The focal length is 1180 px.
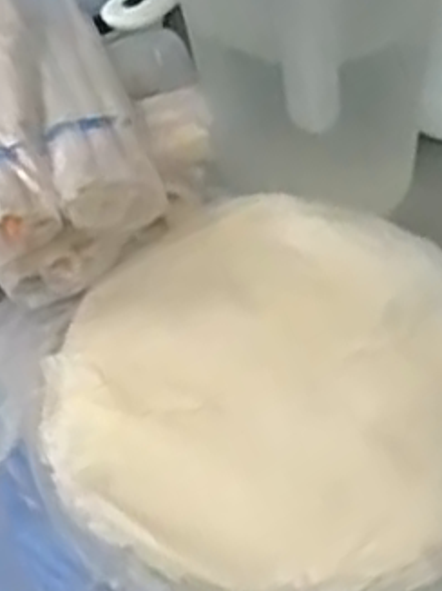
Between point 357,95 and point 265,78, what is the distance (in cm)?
5.9

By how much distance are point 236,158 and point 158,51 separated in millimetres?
146

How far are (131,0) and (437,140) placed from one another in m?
0.25

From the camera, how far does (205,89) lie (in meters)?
0.79

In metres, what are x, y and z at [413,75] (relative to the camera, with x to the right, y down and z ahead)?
(0.122, -0.139, 0.736)

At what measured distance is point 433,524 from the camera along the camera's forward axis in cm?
59.7

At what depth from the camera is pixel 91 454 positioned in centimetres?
64.4

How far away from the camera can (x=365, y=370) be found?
655 mm

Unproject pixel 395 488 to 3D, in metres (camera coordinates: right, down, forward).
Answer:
(0.090, 0.100, 0.608)

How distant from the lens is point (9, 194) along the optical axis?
71.4 cm

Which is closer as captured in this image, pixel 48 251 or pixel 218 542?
pixel 218 542

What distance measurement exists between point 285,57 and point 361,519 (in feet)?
0.85

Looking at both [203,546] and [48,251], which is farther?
[48,251]

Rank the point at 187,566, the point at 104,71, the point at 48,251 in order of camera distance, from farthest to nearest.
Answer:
the point at 104,71 → the point at 48,251 → the point at 187,566

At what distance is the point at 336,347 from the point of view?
26.24 inches

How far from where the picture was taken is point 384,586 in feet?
1.91

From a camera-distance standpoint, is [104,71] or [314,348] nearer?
[314,348]

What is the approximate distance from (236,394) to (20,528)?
142 mm

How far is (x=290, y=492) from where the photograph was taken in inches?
23.87

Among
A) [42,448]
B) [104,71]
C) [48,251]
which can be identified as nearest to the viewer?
[42,448]

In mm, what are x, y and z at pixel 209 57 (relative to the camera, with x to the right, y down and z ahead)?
(-8, -158, 782)

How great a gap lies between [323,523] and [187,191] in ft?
0.89

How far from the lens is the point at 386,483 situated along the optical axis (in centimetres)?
60.9
